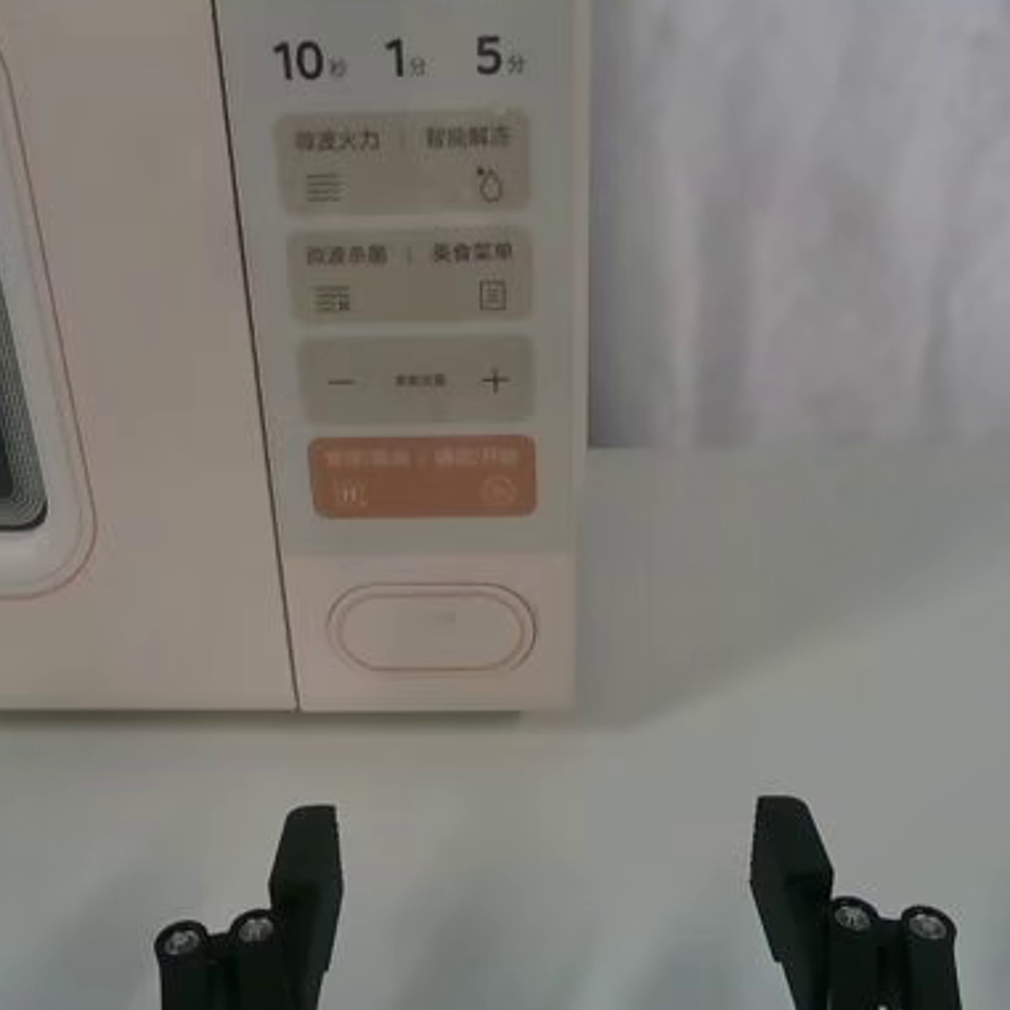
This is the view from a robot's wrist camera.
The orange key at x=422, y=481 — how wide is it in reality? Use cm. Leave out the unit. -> 2.2
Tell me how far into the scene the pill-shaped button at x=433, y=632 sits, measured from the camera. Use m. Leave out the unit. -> 0.295
